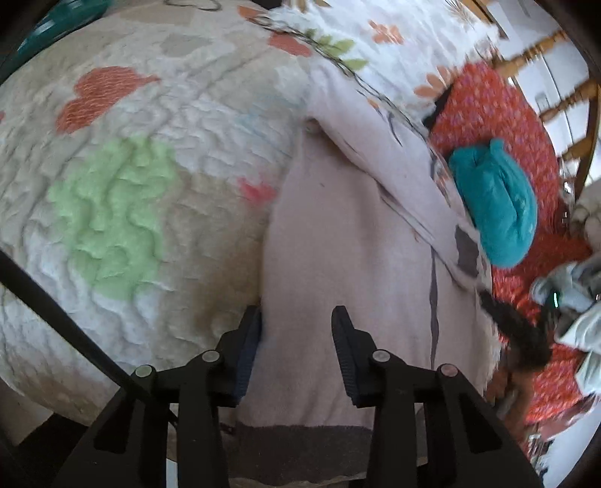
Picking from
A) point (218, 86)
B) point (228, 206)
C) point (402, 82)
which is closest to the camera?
point (228, 206)

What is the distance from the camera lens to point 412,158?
0.971 ft

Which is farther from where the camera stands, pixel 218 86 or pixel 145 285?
pixel 218 86

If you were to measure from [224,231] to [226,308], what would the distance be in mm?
47

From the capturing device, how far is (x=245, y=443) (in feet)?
0.31

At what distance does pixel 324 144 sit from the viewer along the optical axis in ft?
0.71

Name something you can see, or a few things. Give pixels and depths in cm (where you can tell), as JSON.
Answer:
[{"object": "pale pink sweater", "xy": [338, 233], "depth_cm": 17.9}, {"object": "grey hem band", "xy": [301, 437]}]

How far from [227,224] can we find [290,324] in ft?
0.24

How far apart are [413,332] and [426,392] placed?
155 mm

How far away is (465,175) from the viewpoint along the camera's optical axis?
439 mm

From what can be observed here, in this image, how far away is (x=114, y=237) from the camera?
0.09 m

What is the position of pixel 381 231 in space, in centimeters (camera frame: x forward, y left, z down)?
(20.4, -7.8, -1.8)

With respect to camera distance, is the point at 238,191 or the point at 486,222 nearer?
the point at 238,191

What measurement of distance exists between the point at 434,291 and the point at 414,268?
49 mm

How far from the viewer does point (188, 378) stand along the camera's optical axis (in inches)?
2.43

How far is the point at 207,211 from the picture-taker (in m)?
0.13

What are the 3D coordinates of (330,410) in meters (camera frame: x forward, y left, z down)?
(0.130, -0.023, 0.110)

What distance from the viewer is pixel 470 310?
309mm
